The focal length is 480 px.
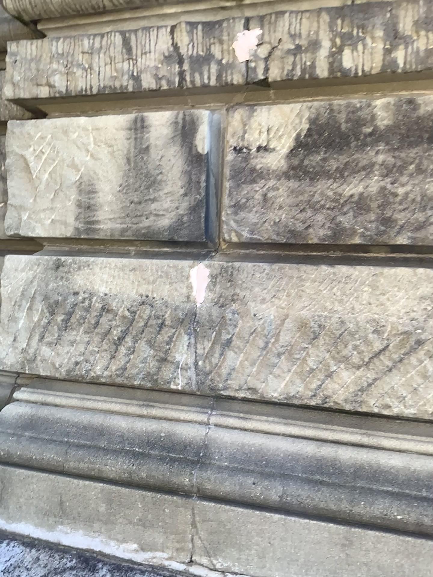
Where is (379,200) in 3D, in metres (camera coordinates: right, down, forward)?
(0.49, -0.25, 1.44)

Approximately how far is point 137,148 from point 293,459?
3.79 ft

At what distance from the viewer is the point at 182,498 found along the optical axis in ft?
5.00

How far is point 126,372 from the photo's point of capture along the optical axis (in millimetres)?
1679

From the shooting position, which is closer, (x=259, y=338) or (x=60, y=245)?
(x=259, y=338)

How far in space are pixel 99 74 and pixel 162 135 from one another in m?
0.32

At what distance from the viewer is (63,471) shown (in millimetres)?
1642

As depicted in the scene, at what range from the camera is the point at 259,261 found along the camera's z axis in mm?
1593

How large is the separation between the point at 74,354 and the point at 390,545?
46.5 inches

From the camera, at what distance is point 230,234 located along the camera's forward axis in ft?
5.27

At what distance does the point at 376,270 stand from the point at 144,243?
80 cm

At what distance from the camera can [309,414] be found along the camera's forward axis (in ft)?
5.22

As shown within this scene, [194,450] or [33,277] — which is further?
[33,277]

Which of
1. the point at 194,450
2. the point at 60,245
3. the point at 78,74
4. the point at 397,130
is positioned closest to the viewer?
the point at 397,130

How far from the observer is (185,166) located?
162cm

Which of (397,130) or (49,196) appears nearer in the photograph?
(397,130)

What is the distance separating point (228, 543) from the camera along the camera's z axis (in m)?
1.48

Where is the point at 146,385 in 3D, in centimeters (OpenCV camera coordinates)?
(-24, 36, 167)

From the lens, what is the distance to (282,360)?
1527 mm

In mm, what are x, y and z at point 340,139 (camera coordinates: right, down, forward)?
(384, -438, 1470)

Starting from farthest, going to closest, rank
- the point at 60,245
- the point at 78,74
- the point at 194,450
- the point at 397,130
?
1. the point at 60,245
2. the point at 78,74
3. the point at 194,450
4. the point at 397,130

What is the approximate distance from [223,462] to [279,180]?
919 mm

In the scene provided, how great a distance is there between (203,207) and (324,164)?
421mm
